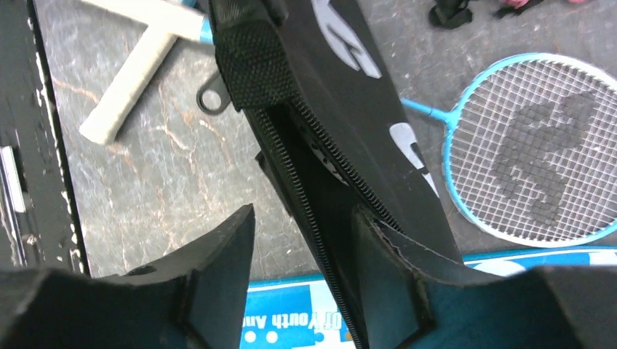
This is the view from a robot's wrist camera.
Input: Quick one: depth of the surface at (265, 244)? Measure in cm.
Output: 34.9 cm.
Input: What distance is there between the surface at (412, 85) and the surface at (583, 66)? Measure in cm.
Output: 17.4 cm.
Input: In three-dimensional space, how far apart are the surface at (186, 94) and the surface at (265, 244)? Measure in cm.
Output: 18.2 cm.
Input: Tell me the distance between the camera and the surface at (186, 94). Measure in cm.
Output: 32.9 cm.
